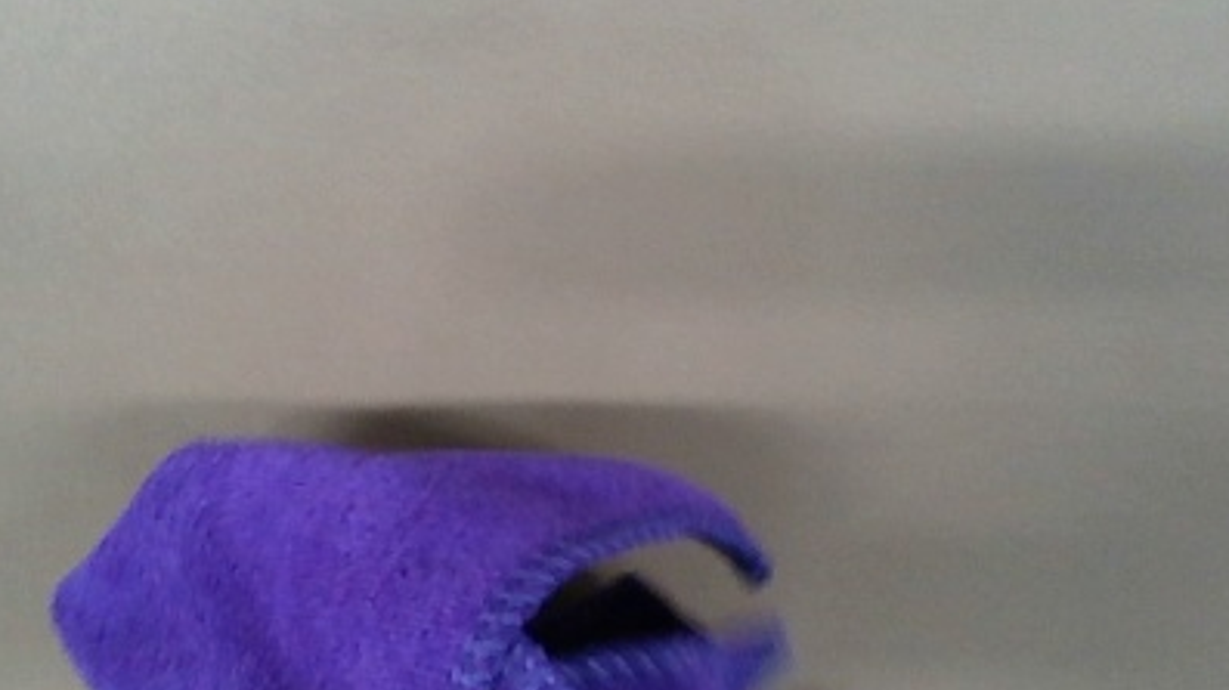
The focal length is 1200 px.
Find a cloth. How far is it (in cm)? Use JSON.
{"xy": [304, 623], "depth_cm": 17.9}
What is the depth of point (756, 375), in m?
0.257
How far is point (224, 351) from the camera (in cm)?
25.9
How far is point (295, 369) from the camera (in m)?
0.260
